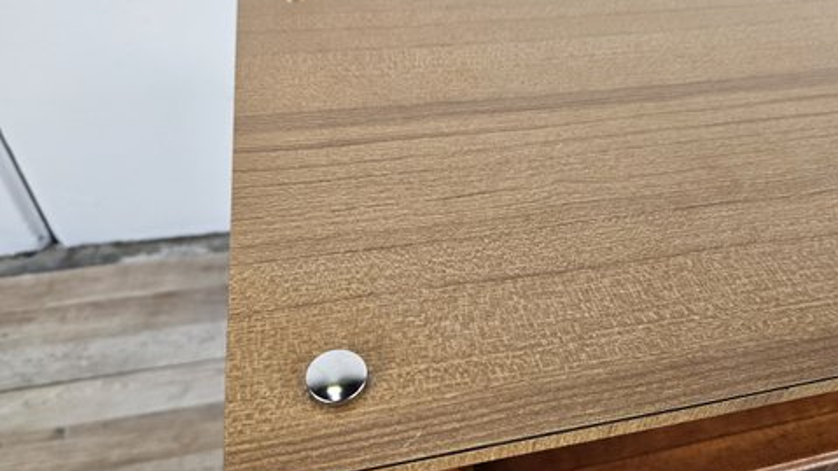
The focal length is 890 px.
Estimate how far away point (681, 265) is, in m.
0.481
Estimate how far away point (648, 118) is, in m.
0.586
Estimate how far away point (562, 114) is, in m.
0.584
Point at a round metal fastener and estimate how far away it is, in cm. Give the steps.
Location: (336, 377)
Edges: (307, 384), (366, 368)
Span in the image = sqrt((366 - 307)**2 + (384 - 368)**2) = 61 px
True span ~ 2.9 cm
Distance = focal length * true span / span in the image = 890 * 2.9 / 61 = 42.3 cm
